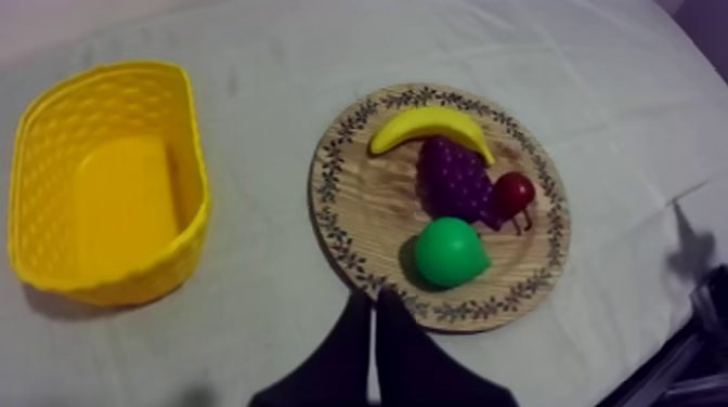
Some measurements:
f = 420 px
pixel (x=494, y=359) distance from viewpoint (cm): 41.3
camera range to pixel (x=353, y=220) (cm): 44.8
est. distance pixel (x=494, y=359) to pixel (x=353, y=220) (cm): 21.5
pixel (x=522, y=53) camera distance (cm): 65.2
